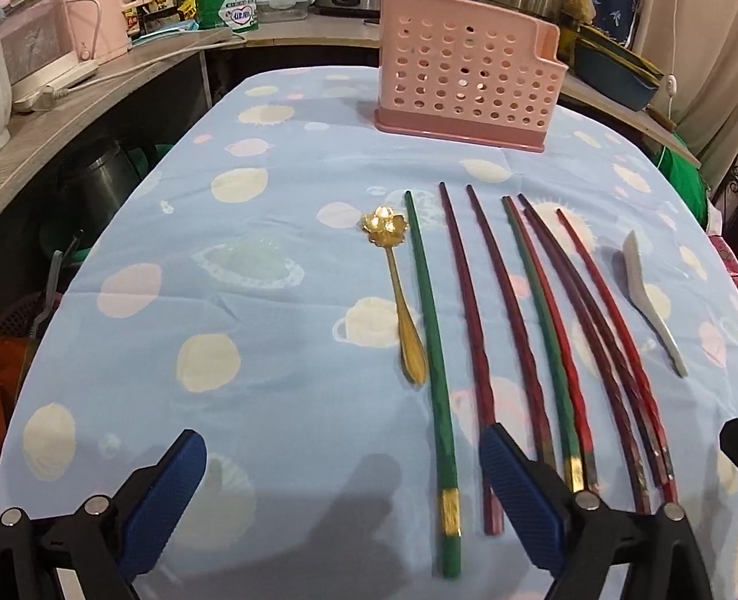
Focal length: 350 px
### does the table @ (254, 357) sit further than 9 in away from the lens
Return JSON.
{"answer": false}

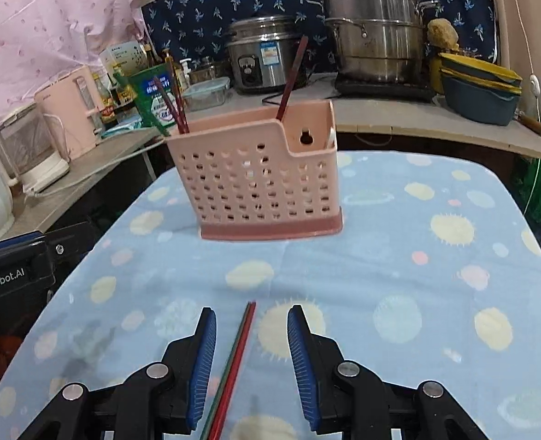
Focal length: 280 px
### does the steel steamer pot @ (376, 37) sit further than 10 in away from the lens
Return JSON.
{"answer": true}

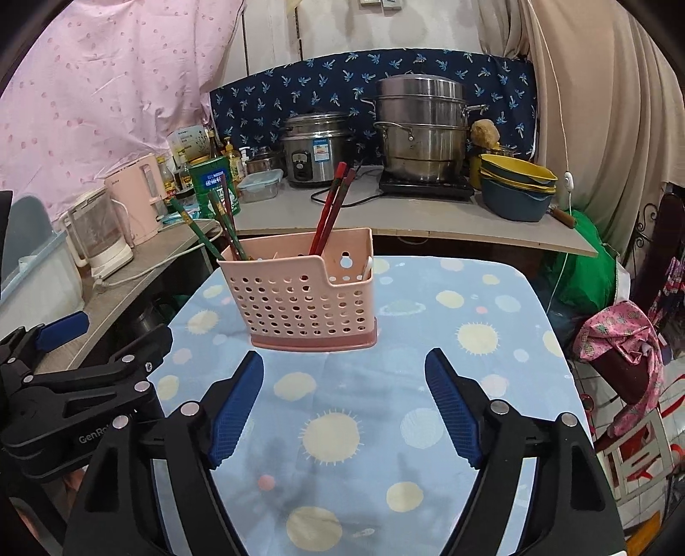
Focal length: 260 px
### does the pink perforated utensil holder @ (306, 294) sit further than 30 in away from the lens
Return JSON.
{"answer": false}

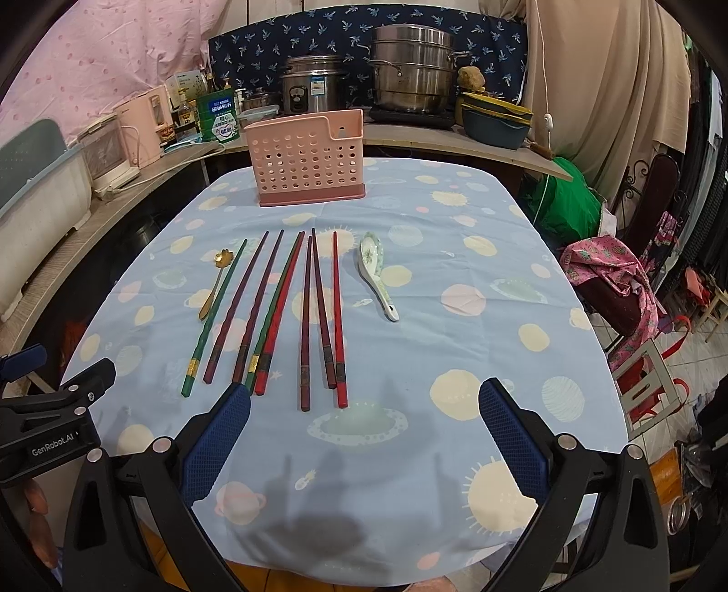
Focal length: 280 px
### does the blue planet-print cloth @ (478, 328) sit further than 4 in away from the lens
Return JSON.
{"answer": true}

